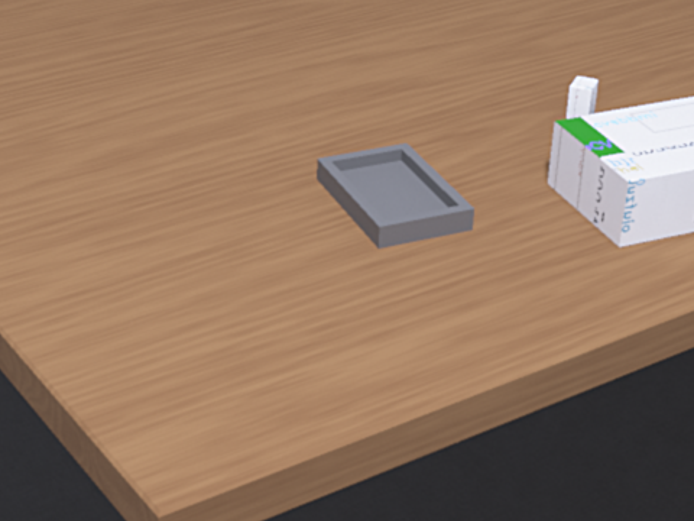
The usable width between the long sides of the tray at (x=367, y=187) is 49 mm.
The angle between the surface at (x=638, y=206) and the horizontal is 90 deg.
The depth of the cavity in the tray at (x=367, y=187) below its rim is 8 mm.
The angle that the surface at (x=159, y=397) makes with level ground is 0 deg.
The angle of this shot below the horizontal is 31 deg.
